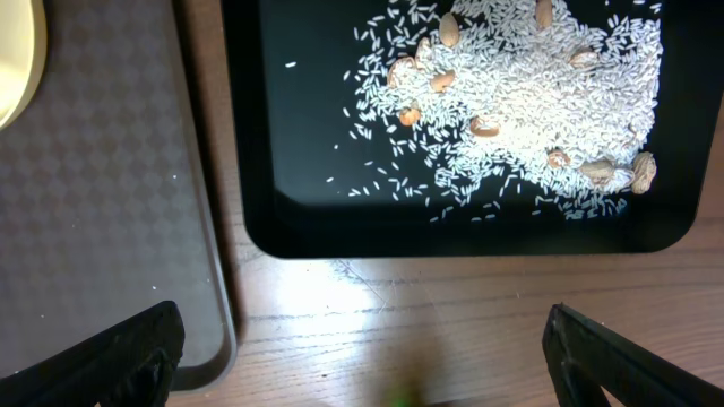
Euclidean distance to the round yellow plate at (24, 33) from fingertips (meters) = 0.282
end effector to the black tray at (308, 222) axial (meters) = 0.161
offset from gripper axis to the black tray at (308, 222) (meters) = left by 0.037; down by 0.051
